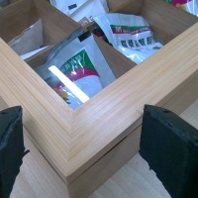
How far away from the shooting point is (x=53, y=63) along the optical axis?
0.146 m

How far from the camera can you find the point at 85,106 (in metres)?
0.108

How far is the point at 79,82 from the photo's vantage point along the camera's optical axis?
0.506 feet

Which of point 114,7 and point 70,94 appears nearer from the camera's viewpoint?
point 70,94

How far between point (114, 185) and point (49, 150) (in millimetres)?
96

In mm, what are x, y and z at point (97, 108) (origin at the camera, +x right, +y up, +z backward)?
(-1, -5, -108)

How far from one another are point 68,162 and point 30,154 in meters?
0.101

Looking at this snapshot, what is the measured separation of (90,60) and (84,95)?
29 millimetres

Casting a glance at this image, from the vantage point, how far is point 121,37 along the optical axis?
0.170 m

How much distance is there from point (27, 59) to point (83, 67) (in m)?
0.041

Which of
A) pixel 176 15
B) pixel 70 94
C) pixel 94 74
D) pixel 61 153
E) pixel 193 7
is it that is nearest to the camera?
pixel 61 153

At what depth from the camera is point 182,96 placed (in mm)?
159

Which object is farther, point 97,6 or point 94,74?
point 97,6

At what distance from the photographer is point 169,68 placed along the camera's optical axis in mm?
127

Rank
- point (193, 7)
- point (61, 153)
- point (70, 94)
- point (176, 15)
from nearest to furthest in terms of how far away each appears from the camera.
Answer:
1. point (61, 153)
2. point (70, 94)
3. point (176, 15)
4. point (193, 7)

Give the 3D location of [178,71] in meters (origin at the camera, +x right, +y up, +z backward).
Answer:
(0.043, 0.015, -0.126)

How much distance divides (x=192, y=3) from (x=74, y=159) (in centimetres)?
19.1

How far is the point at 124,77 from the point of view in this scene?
0.121 meters

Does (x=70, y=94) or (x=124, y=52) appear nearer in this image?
(x=70, y=94)

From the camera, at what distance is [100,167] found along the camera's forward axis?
4.95 inches

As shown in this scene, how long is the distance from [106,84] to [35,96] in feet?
0.226

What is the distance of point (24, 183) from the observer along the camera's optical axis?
16.5 cm

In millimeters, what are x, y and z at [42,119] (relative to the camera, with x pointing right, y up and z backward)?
(-28, -10, -102)
